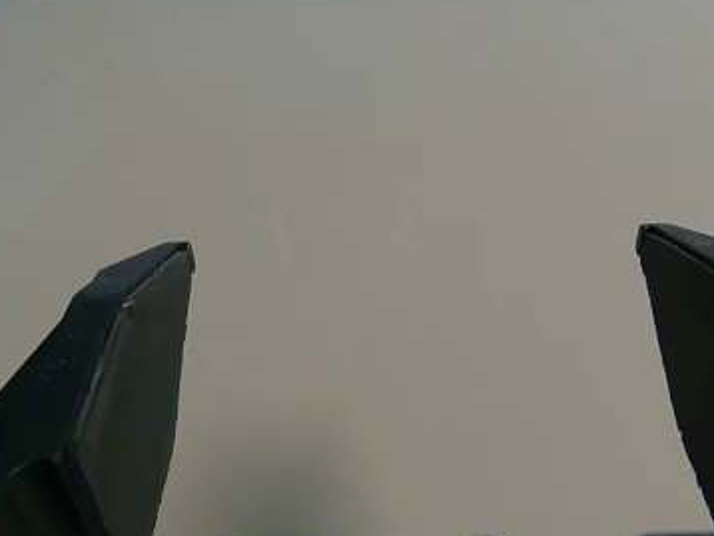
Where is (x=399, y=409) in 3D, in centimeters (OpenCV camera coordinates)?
(1.1, 3.7, 20.8)

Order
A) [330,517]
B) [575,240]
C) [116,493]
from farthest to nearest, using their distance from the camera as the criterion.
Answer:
1. [575,240]
2. [330,517]
3. [116,493]

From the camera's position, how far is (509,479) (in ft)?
0.628

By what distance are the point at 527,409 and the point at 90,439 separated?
0.476ft

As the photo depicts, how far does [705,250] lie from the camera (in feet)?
0.346

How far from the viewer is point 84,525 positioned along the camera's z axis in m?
0.083

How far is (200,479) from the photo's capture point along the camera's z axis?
0.631 feet

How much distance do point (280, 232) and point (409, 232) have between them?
0.142 ft

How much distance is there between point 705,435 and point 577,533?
87 mm

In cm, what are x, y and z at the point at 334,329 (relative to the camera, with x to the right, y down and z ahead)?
(-0.7, 1.8, 23.0)

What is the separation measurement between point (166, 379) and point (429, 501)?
3.81 inches

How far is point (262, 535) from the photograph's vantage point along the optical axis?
0.594 ft

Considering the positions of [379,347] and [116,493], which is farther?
[379,347]

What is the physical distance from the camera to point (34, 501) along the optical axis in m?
0.079

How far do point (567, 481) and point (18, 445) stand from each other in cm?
14.4

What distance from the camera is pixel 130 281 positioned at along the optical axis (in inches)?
4.09

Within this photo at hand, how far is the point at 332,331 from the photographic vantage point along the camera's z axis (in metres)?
0.229

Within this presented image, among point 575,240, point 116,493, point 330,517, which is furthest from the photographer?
point 575,240

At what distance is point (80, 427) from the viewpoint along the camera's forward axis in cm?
8.1

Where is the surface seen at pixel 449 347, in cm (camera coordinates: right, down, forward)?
(2.6, 2.2, 22.4)

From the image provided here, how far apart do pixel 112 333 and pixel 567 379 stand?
150mm

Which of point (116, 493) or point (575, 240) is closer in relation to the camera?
point (116, 493)
